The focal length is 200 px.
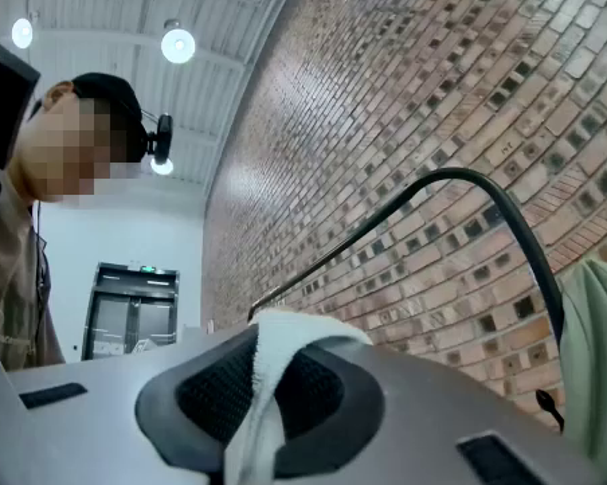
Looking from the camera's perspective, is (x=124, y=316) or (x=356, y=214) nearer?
(x=356, y=214)

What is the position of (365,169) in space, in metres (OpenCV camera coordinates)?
(0.276, -0.307, 0.844)

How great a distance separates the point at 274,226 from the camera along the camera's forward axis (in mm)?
1493

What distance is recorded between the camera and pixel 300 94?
1370 mm

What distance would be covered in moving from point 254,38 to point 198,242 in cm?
474.7

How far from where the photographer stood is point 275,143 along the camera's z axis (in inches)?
64.69

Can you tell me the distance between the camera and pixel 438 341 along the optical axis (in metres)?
0.543

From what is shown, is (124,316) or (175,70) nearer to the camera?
(175,70)

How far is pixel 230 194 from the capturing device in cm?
287.6

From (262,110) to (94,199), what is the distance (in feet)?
17.203

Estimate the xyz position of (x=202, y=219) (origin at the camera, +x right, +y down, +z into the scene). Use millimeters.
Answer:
(-2798, -615, 5125)

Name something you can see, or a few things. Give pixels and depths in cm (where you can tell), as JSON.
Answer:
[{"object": "cloth", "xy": [279, 355]}, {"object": "rail", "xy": [447, 173], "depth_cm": 30.5}]

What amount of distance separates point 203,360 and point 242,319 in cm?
197.7

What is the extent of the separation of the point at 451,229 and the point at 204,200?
237.47 inches

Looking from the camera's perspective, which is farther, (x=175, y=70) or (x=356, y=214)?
(x=175, y=70)

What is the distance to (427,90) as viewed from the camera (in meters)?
0.592

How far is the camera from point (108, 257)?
3.338m

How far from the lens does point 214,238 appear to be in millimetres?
3549
